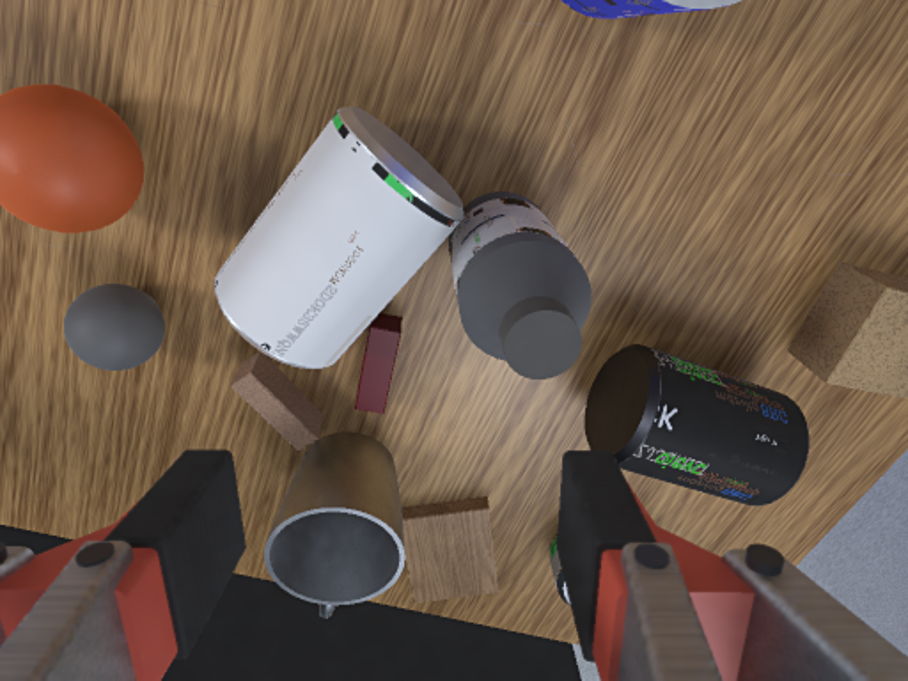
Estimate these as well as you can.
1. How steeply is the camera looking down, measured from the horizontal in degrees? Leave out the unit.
62
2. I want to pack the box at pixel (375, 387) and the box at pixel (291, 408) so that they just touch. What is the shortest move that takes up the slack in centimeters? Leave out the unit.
2.9
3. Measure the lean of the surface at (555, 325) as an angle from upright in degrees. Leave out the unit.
90
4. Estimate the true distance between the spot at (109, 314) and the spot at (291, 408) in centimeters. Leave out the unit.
10.8
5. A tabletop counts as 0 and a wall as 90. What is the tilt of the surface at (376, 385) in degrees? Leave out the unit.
0
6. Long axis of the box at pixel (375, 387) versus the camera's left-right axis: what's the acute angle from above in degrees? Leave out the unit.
77
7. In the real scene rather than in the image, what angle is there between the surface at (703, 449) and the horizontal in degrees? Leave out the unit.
10
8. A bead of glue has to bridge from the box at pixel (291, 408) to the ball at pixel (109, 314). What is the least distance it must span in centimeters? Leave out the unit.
4.3
